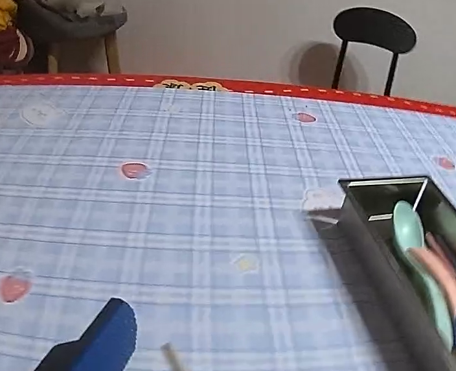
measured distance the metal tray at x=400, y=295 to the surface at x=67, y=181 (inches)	11.6
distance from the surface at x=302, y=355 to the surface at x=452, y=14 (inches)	54.1
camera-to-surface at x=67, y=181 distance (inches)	13.8
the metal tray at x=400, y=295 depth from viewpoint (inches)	9.4
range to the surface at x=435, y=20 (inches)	46.0
